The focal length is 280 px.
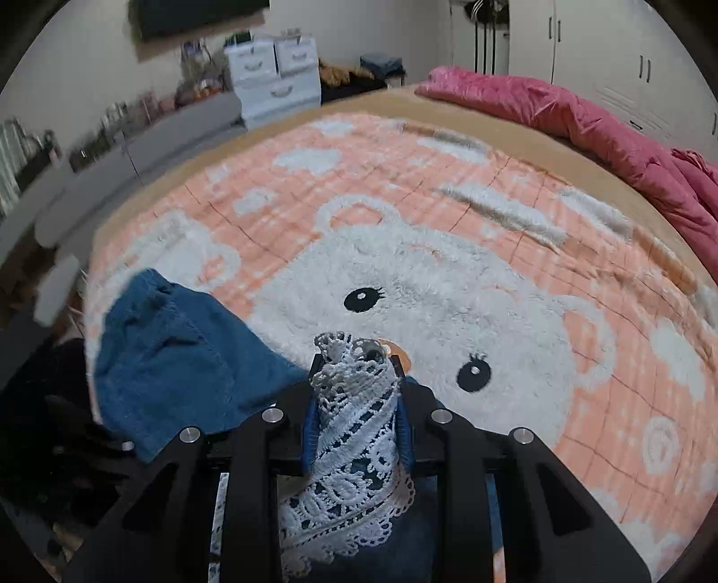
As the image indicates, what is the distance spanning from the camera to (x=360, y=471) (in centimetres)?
7.6

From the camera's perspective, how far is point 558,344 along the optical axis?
192 mm

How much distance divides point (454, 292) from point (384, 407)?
0.17 m

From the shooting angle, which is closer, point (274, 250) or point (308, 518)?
point (308, 518)

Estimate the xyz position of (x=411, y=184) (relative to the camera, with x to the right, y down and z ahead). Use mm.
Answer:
(76, -153, 354)

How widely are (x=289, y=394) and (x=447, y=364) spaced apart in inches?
5.64

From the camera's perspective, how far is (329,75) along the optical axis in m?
1.27

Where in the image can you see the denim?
(179,358)

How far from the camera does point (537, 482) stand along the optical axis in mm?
46

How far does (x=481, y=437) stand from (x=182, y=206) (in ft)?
1.61

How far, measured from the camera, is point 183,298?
7.77 inches

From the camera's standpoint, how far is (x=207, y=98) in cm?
90.0

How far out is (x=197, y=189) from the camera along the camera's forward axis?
1.341ft

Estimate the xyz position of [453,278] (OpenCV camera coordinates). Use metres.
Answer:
(0.092, -0.016, 0.249)

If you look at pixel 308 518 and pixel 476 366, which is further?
pixel 476 366

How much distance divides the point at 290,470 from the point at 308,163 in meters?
0.45

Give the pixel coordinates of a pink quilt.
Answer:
[583, 130]

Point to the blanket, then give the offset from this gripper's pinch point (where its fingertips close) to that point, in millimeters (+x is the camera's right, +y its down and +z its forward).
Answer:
[448,268], offset (89, -62, 128)

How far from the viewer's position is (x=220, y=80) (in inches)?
36.29

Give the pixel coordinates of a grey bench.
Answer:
(134,157)

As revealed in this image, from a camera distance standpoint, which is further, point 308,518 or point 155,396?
point 155,396

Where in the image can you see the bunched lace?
[354,403]
